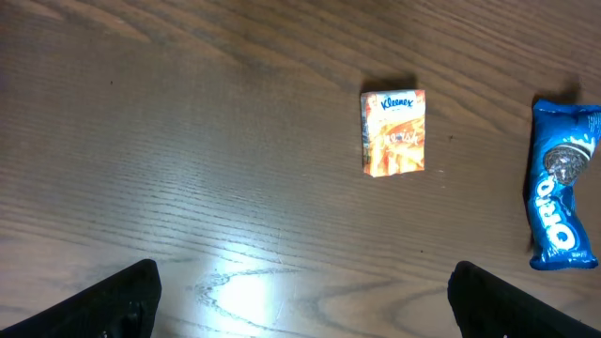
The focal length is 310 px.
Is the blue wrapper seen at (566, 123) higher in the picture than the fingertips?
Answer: Yes.
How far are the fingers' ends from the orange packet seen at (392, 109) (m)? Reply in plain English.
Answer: Measured at the fingertips, my distance to the orange packet seen at (392, 109) is 0.20 metres.
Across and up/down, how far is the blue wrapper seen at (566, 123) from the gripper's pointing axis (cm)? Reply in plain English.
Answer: In the gripper's own frame, pointing the fingers straight at the blue wrapper seen at (566, 123) calls for a shift of 27 centimetres to the right and 2 centimetres down.
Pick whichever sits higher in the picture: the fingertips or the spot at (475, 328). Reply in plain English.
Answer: In the picture, the fingertips appear higher than the spot at (475, 328).
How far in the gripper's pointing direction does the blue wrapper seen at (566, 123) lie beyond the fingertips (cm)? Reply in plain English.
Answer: The axial distance from the jaws to the blue wrapper seen at (566, 123) is 23 centimetres.
